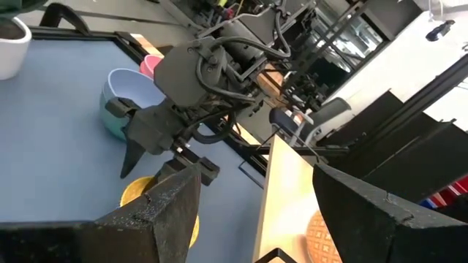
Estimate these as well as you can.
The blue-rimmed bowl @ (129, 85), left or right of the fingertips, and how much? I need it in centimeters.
22.8 cm to the left
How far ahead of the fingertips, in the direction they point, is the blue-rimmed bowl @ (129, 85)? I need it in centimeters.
38.4 cm
